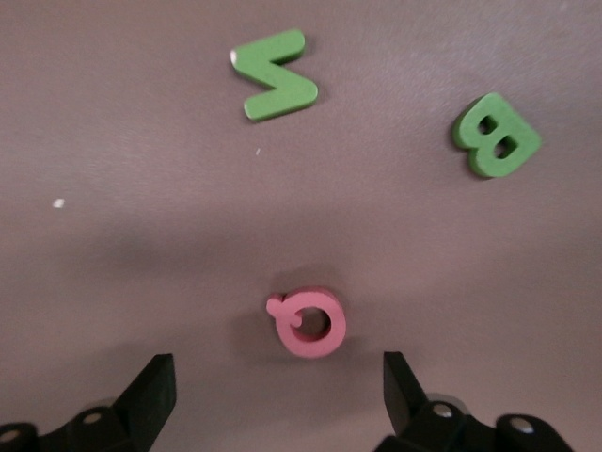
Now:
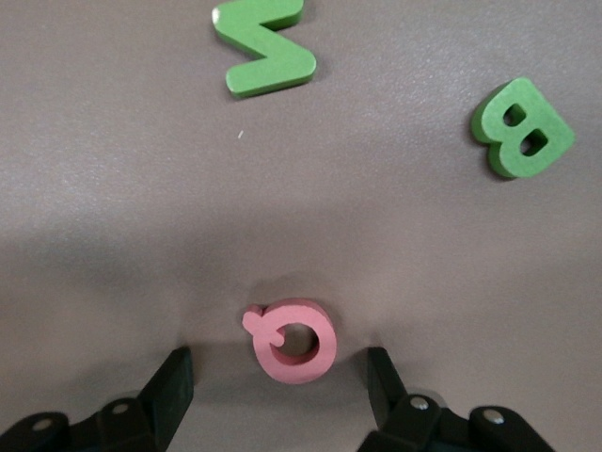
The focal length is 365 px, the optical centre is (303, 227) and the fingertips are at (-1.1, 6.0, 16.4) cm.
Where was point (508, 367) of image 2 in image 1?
[496, 340]
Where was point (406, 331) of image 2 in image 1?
[406, 312]
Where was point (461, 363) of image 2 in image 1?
[454, 337]
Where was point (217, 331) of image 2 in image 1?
[246, 316]
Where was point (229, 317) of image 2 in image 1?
[255, 304]
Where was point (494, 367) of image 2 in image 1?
[484, 340]
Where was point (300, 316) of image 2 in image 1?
[314, 301]
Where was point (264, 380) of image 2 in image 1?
[286, 355]
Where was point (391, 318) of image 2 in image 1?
[392, 301]
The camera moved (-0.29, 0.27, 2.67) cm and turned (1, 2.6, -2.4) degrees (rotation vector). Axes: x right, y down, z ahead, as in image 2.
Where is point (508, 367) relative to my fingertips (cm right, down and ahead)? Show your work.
Same point in image 1: (496, 340)
Lens distortion: small
Corrected for the turn = (496, 340) rotated by (-1, -2.6, 2.4) degrees = (471, 352)
Parallax in x = 471 - 508 = -37 px
Pixels from centre = 471 - 303 = 168 px
Depth = (focal length × move right - pixels from centre × move ahead) / parallax = (365 × (-0.29) - 168 × 2.67) / (-37) = (-105.85 - 448.56) / (-37) = -554.41 / (-37) = 15.0 cm
Right of the camera = (x - centre x) × depth / focal length = (508 - 303) × 15.0 / 365 = 8.4 cm
Down from the camera = (y - centre y) × depth / focal length = (367 - 227) × 15.0 / 365 = 5.8 cm
From the fingertips = (right, down, depth) - fingertips = (8.4, 5.8, 15.0) - (-1.1, 6.0, 16.4) = (9.5, -0.2, -1.4) cm
Between the fingers? no
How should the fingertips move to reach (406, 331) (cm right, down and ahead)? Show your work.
Same point in image 1: (406, 312)
Lens distortion: small
Corrected for the turn = (406, 312) rotated by (-1, -2.6, 2.4) degrees = (385, 322)
Parallax in x = 385 - 406 = -21 px
Pixels from centre = 385 - 303 = 82 px
Depth = (focal length × move right - pixels from centre × move ahead) / parallax = (365 × (-0.29) - 82 × 2.67) / (-21) = (-105.85 - 218.94) / (-21) = -324.79 / (-21) = 15.5 cm
Right of the camera = (x - centre x) × depth / focal length = (406 - 303) × 15.5 / 365 = 4.4 cm
Down from the camera = (y - centre y) × depth / focal length = (331 - 227) × 15.5 / 365 = 4.4 cm
From the fingertips = (right, down, depth) - fingertips = (4.4, 4.4, 15.5) - (-1.1, 6.0, 16.4) = (5.5, -1.6, -0.9) cm
Between the fingers? no
